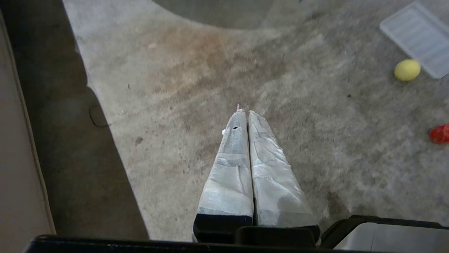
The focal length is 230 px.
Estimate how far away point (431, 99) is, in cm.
71.3
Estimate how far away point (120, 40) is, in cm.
80.0
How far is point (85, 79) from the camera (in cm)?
75.6
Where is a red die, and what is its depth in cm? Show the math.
Pixel: (440, 133)
Opposite edges: (438, 125), (438, 143)
Span in pixels = 143 - 125 = 18 px
Physical span: about 5.2 cm
Distance from the camera = focal length * physical span / span in pixels = 230 * 5.2 / 18 = 66.4 cm
